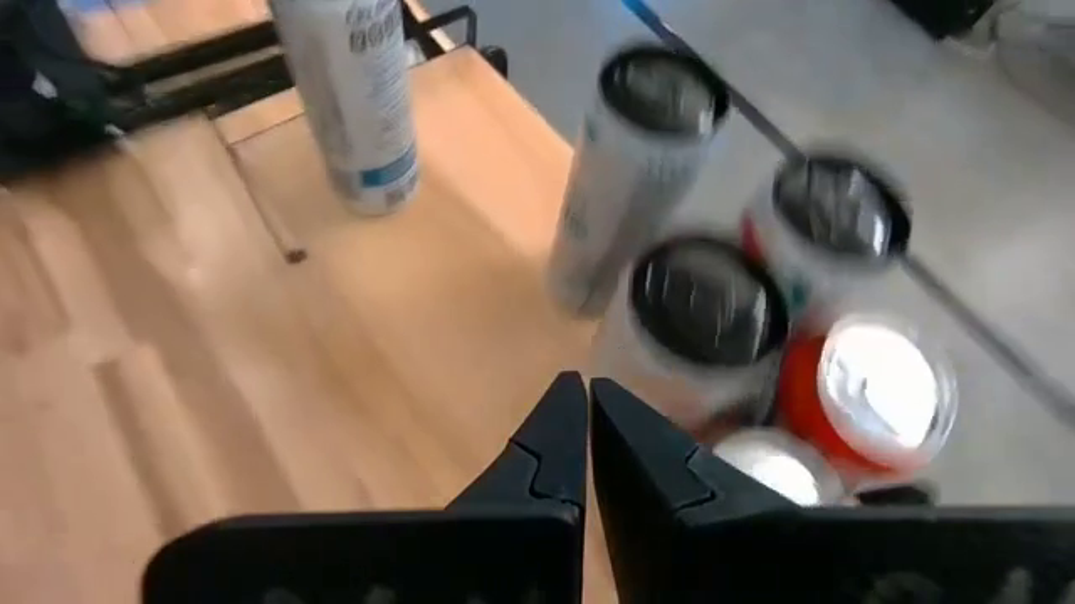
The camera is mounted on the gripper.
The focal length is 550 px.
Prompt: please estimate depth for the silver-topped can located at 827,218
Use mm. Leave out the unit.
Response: 196

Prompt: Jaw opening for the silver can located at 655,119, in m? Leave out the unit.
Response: 0.052

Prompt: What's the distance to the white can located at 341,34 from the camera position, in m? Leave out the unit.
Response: 0.235

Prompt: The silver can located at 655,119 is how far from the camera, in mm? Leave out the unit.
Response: 209

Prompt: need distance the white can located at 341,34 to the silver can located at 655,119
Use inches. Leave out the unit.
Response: 5.6

